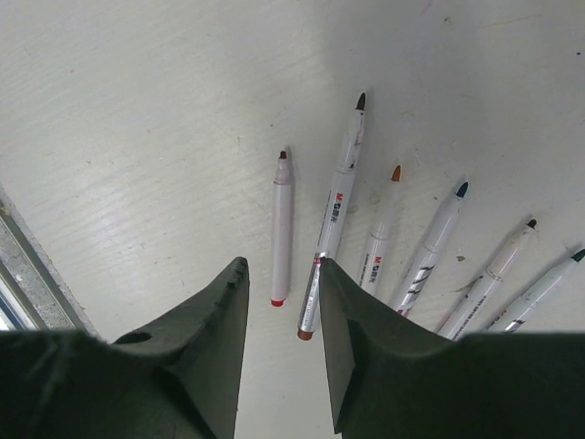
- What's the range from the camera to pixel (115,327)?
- 25.0 centimetres
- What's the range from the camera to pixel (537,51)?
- 15.5 centimetres
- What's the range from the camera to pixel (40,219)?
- 22.6 centimetres
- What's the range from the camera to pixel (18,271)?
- 24.9 centimetres
